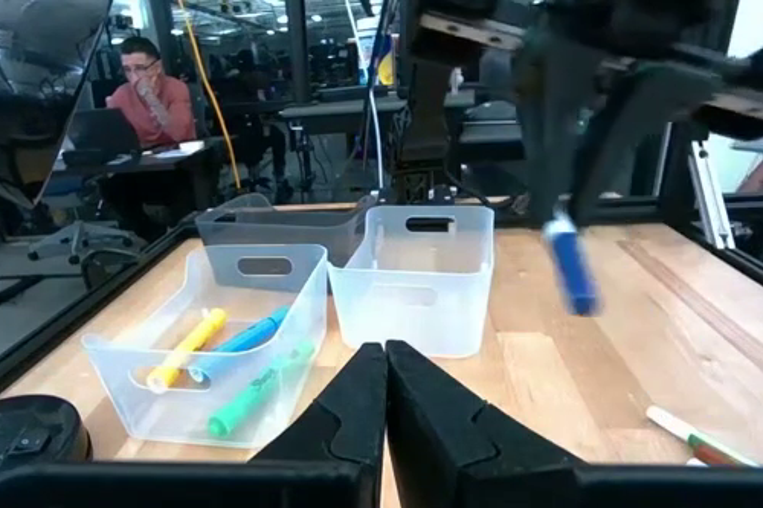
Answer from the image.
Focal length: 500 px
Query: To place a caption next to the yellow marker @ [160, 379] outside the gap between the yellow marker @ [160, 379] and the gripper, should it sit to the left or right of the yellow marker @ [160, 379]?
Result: left
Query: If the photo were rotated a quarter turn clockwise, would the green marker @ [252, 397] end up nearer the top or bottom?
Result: top
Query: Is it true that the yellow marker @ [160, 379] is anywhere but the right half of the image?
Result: yes
